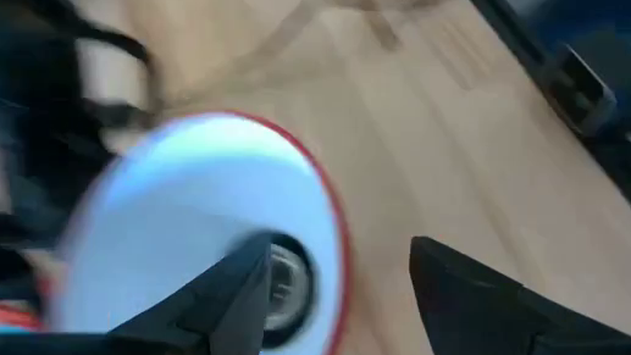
**Please tell me the depth of the surface at (x=7, y=43) as seen from the camera.
a) 3.4 inches
b) 5.9 inches**
b) 5.9 inches

**Report the depth value at the surface at (x=369, y=293).
a) 10.3 inches
b) 17.0 inches**
a) 10.3 inches

**What is the direct line distance between the surface at (x=22, y=65) and the surface at (x=7, y=43)?**
0.7 inches

**Is the surface at (x=557, y=276) located more distant from the camera compared to the surface at (x=452, y=131)?
a) No
b) Yes**
a) No

**Which lies at the greater depth: the surface at (x=22, y=65) or the surface at (x=219, y=83)?
a) the surface at (x=22, y=65)
b) the surface at (x=219, y=83)**
b) the surface at (x=219, y=83)

**Range to the surface at (x=55, y=117)?
a) 18.4 inches
b) 5.6 inches
c) 8.3 inches
d) 12.4 inches**
c) 8.3 inches

